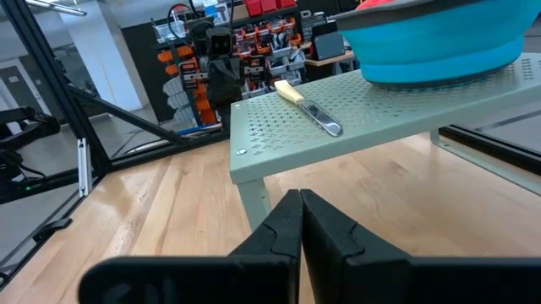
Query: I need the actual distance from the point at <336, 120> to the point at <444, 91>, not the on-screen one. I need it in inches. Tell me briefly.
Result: Close to 3.9 in.
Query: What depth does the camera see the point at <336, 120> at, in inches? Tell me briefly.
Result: 9.1 in.
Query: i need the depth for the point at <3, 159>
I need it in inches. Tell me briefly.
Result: The point at <3, 159> sits about 27.1 in away.
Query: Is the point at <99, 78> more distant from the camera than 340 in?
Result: Nope.
